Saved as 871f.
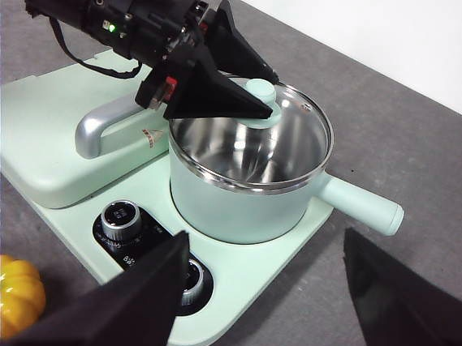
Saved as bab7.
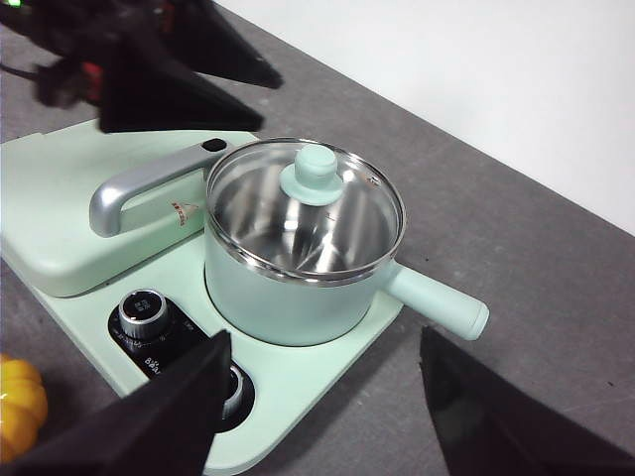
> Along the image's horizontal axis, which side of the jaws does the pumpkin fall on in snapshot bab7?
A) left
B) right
A
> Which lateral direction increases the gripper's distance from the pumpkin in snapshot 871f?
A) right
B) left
A
